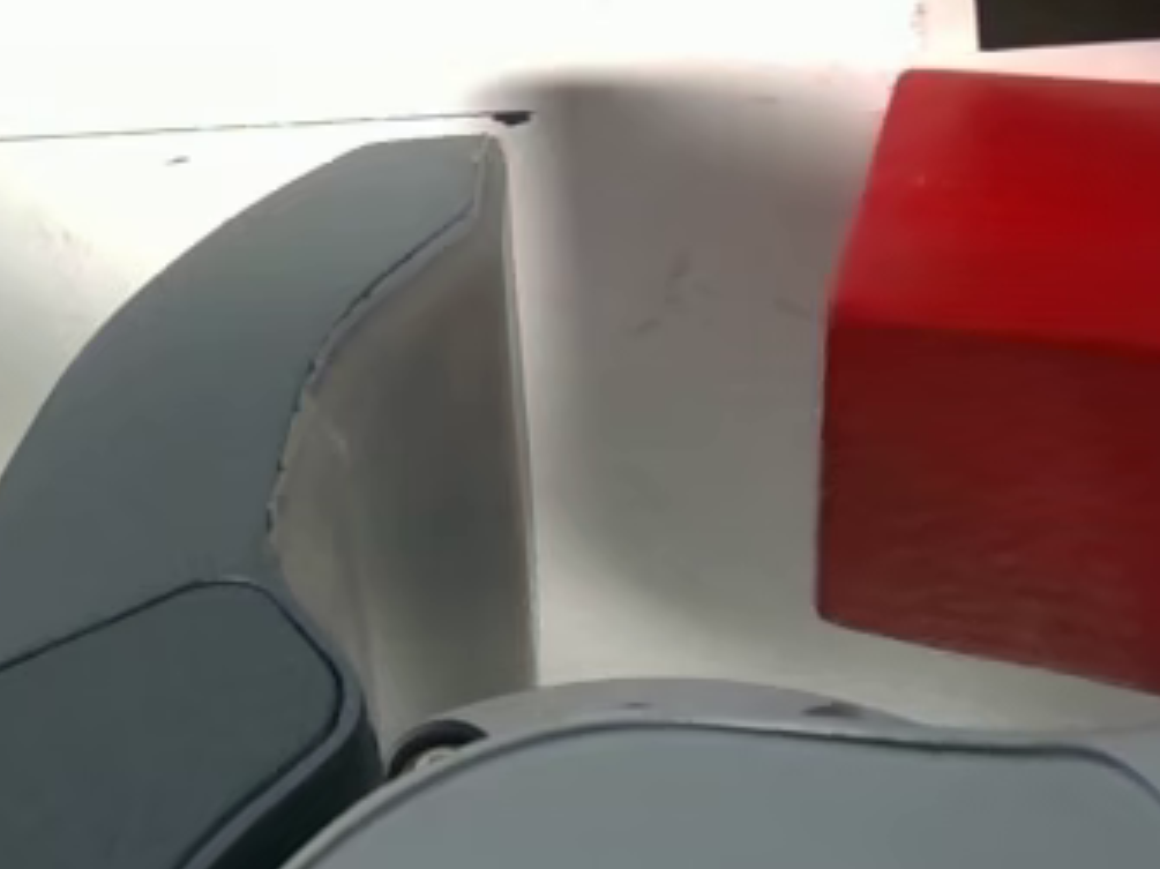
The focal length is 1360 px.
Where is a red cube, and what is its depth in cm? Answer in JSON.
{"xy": [1109, 361], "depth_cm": 9.9}
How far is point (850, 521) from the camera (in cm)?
11.7
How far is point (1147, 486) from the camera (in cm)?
10.3
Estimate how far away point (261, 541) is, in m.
0.08
